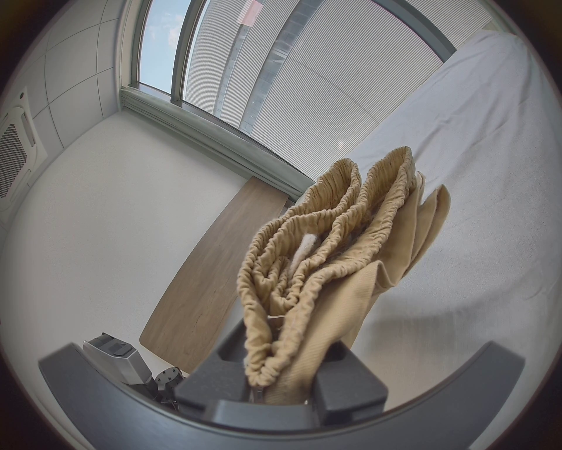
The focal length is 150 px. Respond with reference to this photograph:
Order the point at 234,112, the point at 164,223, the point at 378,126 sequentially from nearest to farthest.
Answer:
the point at 378,126
the point at 164,223
the point at 234,112

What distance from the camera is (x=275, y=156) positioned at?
1251 mm

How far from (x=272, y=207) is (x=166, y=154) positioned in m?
1.146

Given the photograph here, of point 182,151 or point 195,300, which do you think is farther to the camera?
point 182,151

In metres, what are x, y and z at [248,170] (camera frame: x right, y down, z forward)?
(-0.280, -0.490, 1.292)

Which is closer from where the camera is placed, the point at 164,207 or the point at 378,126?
the point at 378,126

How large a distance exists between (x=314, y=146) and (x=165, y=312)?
4.860 feet

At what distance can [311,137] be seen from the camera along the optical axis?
102.4 centimetres

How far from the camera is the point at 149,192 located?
95.1cm

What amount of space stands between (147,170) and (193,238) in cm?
78.5

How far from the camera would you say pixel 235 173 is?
4.510ft

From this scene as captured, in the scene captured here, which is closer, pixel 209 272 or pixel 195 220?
pixel 209 272

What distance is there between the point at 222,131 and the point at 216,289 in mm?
1180

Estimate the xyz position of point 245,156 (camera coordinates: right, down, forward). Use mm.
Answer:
(-290, -567, 1178)

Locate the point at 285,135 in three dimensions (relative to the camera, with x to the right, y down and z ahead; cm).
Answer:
(4.0, -70.8, 108.8)

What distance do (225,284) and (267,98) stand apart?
1.320m

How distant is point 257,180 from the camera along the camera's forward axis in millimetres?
1354

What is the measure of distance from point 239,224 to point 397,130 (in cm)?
108.1

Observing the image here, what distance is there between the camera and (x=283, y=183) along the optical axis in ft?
4.271

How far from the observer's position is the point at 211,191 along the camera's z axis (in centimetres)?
118.9

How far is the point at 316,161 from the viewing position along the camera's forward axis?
1.150 m

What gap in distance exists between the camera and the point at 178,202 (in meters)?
1.034

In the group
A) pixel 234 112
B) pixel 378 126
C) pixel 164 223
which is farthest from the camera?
pixel 234 112
